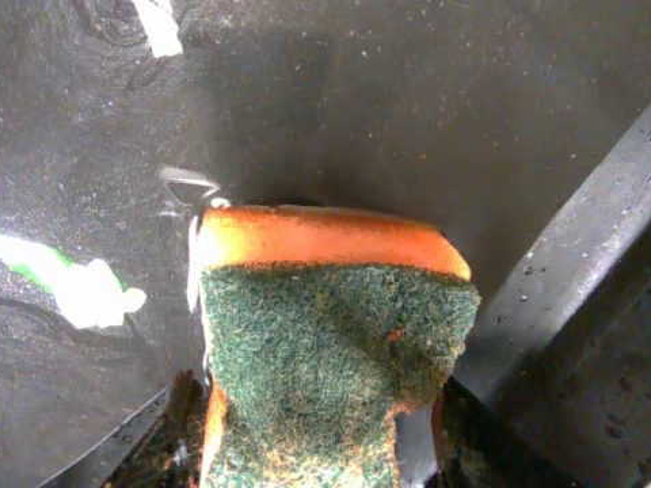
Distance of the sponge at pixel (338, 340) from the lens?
8.0 cm
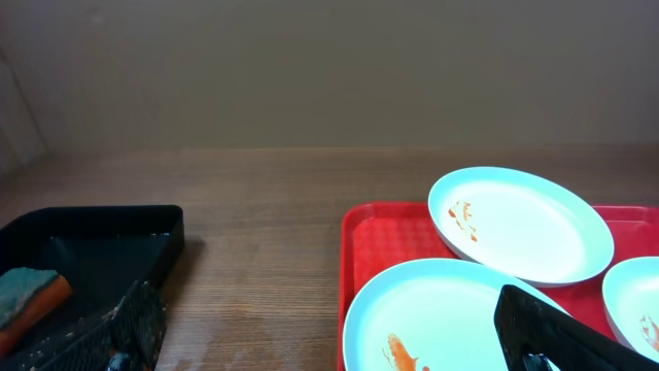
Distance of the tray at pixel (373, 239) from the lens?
38.0 cm
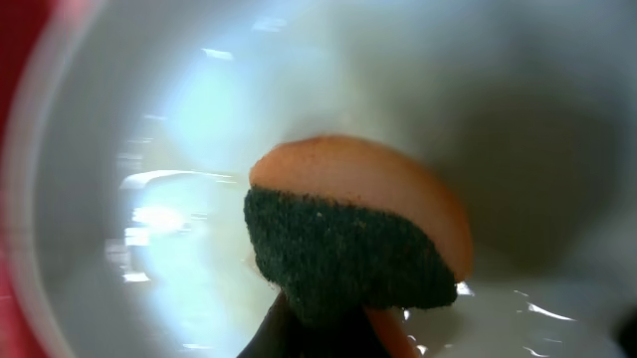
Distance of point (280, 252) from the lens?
7.3 cm
